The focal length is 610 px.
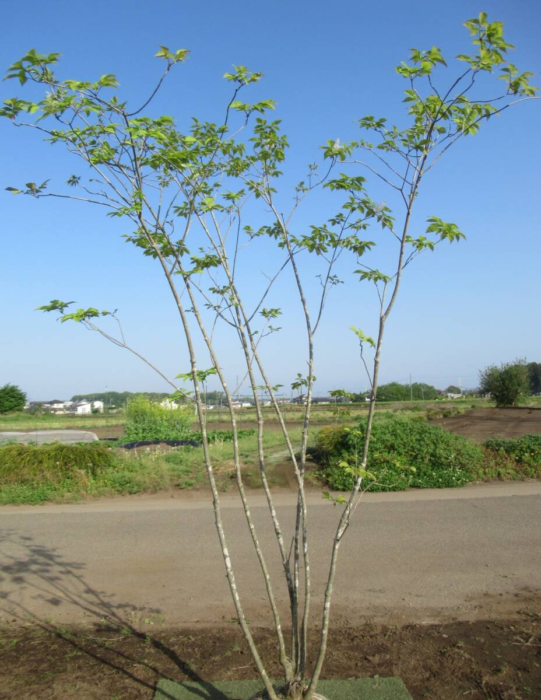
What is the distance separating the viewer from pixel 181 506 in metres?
8.03

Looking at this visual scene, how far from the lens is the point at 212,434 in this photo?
16.4 metres

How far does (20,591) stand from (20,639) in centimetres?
97

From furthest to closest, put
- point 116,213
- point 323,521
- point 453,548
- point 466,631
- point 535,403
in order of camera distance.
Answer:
point 535,403 > point 323,521 > point 453,548 > point 466,631 > point 116,213

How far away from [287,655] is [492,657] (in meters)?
1.21

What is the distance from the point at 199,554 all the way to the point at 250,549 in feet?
1.65

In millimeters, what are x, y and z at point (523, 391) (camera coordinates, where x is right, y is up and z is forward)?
(12847, -2119, 30984)

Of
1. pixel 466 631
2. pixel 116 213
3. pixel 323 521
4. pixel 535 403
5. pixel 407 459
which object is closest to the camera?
pixel 116 213

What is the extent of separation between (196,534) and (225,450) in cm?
548

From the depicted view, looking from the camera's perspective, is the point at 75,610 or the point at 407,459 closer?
the point at 75,610

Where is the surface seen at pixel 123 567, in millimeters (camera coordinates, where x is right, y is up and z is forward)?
(-1311, -1940, 5430)

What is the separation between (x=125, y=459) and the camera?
10164 millimetres

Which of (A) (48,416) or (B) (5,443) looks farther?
(A) (48,416)

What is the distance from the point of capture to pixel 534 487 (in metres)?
8.64

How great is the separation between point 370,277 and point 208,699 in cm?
243

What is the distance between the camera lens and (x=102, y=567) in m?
5.43

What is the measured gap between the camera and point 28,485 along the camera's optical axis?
919cm

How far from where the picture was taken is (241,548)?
5914mm

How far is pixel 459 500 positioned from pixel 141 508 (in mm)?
4095

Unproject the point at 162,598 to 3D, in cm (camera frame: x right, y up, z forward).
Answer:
(-82, -191, 467)

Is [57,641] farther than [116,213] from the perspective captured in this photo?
Yes

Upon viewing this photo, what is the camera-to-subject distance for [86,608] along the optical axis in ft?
14.9

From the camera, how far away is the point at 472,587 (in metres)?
4.75
